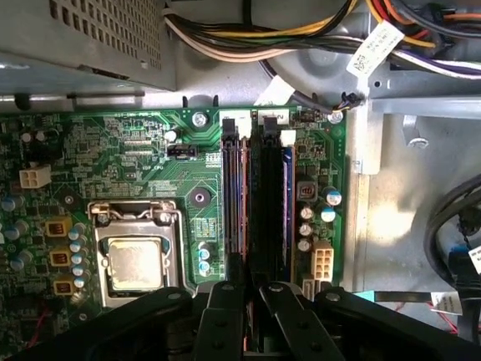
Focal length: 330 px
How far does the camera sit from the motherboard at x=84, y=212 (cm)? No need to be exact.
19 cm
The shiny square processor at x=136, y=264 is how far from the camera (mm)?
189 mm
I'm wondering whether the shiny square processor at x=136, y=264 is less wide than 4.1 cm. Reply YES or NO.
YES
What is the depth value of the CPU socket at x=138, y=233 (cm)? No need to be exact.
19 cm
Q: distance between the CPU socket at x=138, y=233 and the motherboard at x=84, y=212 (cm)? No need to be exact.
3 cm
